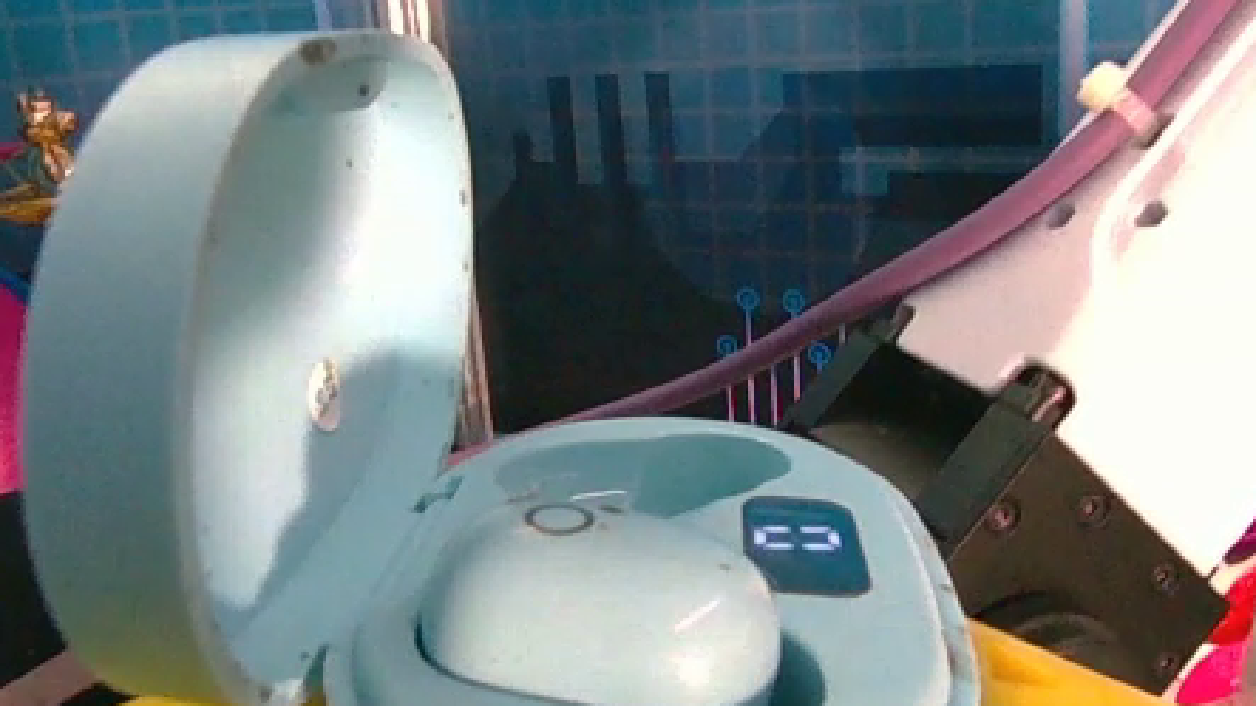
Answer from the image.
[request] Calling sorted(objects, key=lambda o: o.y) on pixel coordinates with y pointing down, which is first, the seated earbud seen at (630, 616) or the lid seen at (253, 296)?
(a) the seated earbud (b) the lid
[reply] b
[request] Which way in the image should the seated earbud seen at (630, 616) be dragged so it ends up nearer the lid, left or right?
(a) left (b) right
[reply] a
[request] In image coordinates where y increases downward, which object has the bigger y value: the seated earbud seen at (630, 616) or the lid?
(a) the seated earbud (b) the lid
[reply] a
[request] Spin the picture a full turn in its own plane. Which side of the lid is the seated earbud seen at (630, 616) on then, right or left?
(a) left (b) right
[reply] b
